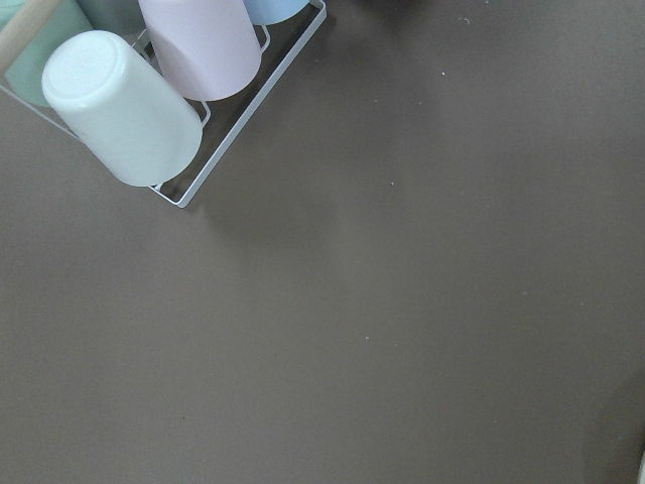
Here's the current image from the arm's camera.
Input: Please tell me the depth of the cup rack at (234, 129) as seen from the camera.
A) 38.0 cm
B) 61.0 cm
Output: A
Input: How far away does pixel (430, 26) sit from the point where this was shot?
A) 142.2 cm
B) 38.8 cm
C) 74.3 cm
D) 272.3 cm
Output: B
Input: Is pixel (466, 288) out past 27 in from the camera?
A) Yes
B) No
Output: B
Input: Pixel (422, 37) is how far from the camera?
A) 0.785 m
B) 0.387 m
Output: B
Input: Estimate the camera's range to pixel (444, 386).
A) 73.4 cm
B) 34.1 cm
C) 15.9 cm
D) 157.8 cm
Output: B
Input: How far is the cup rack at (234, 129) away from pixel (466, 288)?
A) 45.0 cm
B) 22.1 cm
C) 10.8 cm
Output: B
